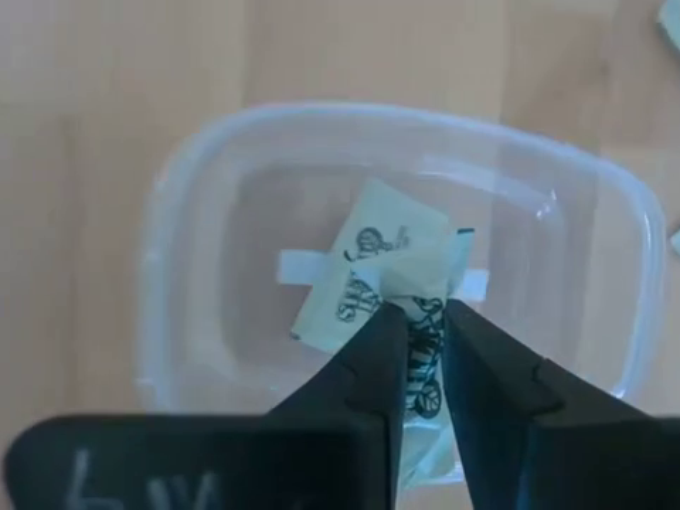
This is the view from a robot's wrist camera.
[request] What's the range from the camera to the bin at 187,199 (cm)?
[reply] 14.8 centimeters
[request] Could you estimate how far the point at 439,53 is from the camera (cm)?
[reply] 16.0 centimeters
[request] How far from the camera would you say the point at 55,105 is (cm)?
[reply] 13.8 centimeters
